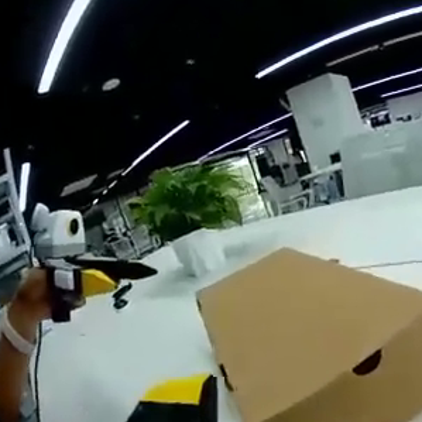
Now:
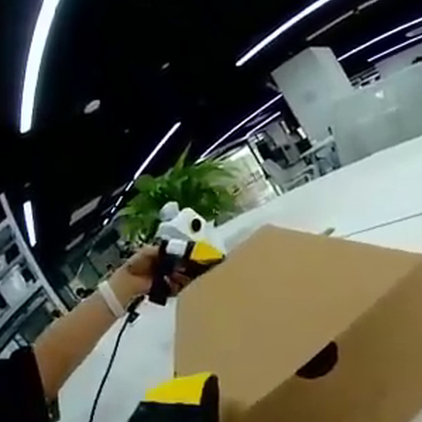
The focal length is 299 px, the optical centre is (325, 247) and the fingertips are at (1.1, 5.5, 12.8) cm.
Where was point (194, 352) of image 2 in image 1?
[228, 349]
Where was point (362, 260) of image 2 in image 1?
[382, 293]
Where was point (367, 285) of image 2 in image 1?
[388, 317]
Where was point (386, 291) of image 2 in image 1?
[406, 324]
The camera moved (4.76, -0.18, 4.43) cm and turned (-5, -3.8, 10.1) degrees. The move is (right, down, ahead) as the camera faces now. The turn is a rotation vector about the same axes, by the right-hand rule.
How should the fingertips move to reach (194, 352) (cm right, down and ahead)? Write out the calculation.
Match in image 1: (228, 349)
Lens distortion: too large to triangulate
Estimated depth ≈ 17.8 cm
Right of the camera ≈ -8.9 cm
Down from the camera ≈ 7.1 cm
Offset = (right, down, depth) - fingertips = (-8.9, 7.1, 17.8) - (1.1, 5.5, 12.8) = (-10.0, 1.6, 5.0) cm
Is that point where the fingertips would close? no
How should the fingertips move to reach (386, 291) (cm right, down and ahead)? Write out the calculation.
Match in image 1: (406, 324)
Lens distortion: too large to triangulate
Estimated depth ≈ 13.6 cm
Right of the camera = (x - centre x) * depth / focal length = (386 - 325) * 13.6 / 299 = 2.8 cm
Down from the camera = (y - centre y) * depth / focal length = (291 - 247) * 13.6 / 299 = 2.0 cm
Offset = (right, down, depth) - fingertips = (2.8, 2.0, 13.6) - (1.1, 5.5, 12.8) = (1.7, -3.5, 0.8) cm
Is that point where the fingertips would close? no
